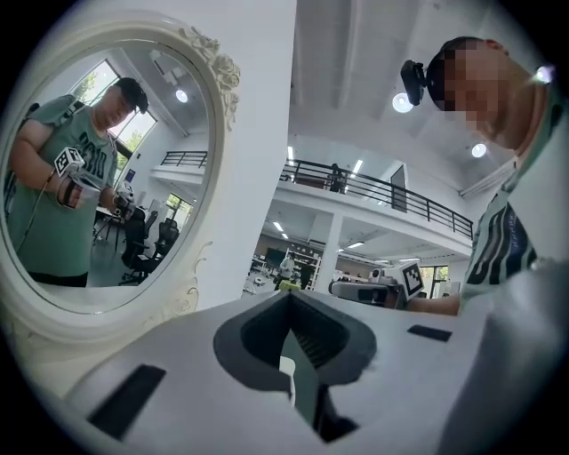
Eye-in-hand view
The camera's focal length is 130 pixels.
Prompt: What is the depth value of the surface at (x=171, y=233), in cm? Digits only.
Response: 255.8

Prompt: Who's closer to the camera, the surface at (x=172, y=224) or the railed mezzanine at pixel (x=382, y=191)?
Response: surface at (x=172, y=224)

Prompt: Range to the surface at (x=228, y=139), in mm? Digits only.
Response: 343

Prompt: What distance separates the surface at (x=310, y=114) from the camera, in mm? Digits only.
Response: 3471

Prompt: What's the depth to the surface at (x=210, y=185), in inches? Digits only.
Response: 14.3

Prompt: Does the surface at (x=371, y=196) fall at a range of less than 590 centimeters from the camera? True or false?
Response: True

